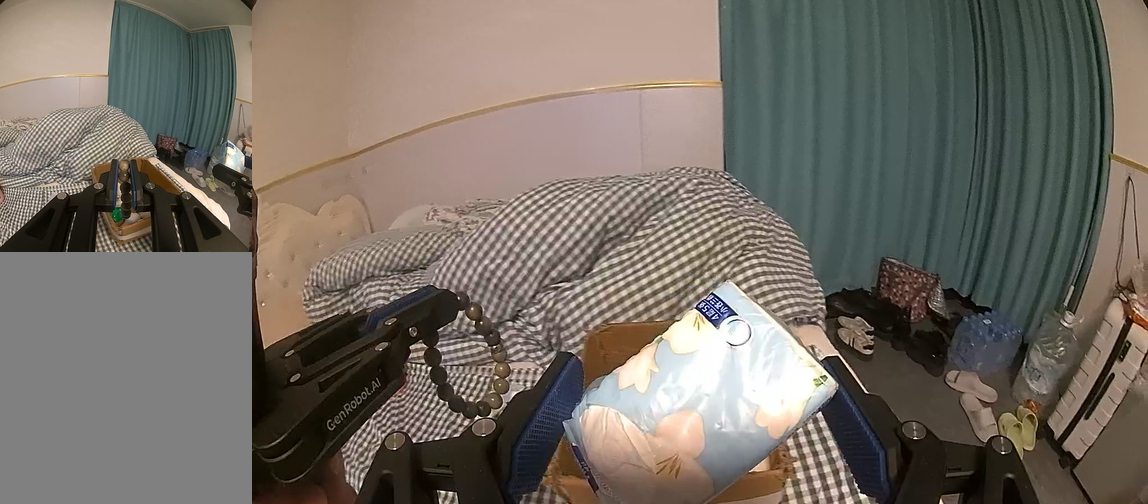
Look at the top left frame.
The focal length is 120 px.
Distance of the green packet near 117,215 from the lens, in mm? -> about 331 mm
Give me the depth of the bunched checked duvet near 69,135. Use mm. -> about 487 mm
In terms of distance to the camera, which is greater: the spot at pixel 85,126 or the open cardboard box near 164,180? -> the spot at pixel 85,126
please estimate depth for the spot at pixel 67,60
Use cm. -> about 104.8 cm
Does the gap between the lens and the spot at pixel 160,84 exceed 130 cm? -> yep
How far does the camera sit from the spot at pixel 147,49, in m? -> about 1.435 m
